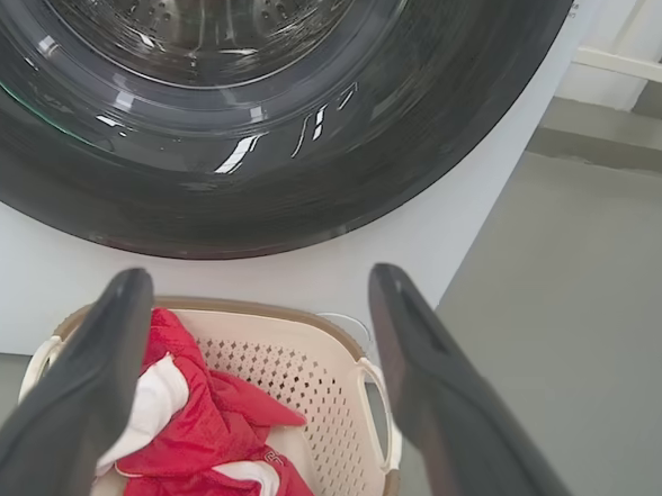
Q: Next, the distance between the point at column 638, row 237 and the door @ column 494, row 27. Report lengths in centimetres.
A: ~105.7 centimetres
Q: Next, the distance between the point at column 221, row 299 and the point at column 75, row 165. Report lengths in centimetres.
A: ~21.5 centimetres
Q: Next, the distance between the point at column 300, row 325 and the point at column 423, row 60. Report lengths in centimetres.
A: ~29.7 centimetres
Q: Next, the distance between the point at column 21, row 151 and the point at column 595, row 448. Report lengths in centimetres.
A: ~76.2 centimetres
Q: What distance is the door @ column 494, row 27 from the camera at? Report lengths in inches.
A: ~14.8 inches
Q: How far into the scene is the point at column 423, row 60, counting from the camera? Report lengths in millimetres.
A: ~394 millimetres
